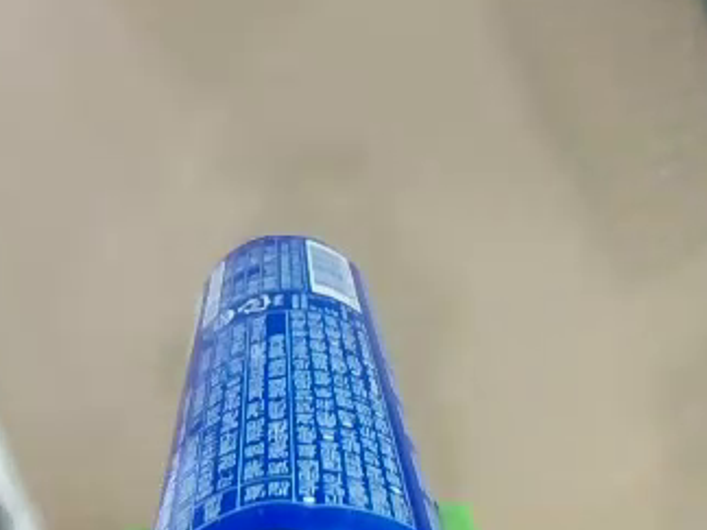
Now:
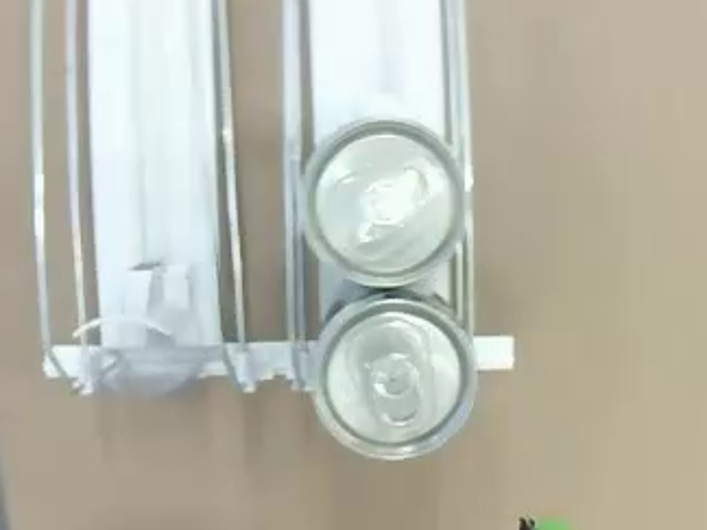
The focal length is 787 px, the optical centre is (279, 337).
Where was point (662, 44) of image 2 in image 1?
[153, 298]
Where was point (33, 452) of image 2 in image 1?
out of view
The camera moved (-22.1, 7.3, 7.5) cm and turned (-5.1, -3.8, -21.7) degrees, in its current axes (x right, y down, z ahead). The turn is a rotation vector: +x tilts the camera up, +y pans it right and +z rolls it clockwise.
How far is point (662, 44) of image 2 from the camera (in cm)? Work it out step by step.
In image 1: (153, 298)
Lens distortion: too large to triangulate
Estimated depth ≈ 35.7 cm
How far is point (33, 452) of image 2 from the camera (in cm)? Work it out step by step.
In image 1: out of view, so can't triangulate
Estimated depth ≈ 43.1 cm
